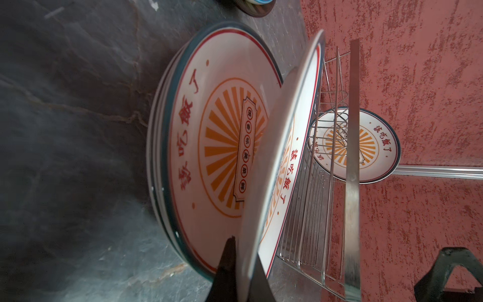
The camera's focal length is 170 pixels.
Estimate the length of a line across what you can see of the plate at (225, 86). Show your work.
Actual size ≈ 15.2 cm
Opposite edges: (178, 245), (243, 24)
Size in pixels = √((243 - 178)² + (245 - 24)²) = 230 px
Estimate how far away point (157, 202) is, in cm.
8.6
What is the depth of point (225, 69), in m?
0.133
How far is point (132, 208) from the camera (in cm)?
10.3
